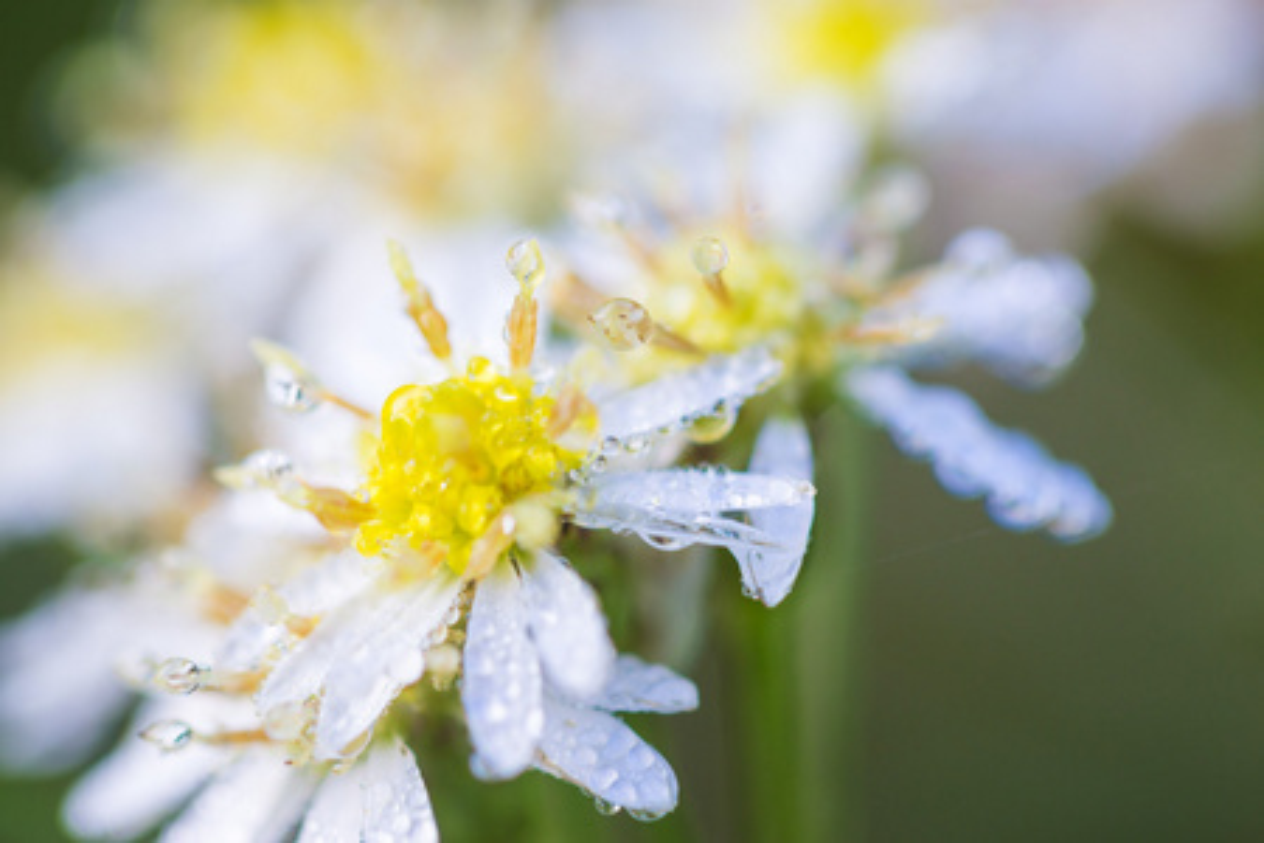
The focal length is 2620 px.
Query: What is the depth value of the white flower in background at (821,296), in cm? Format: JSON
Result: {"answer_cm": 7}
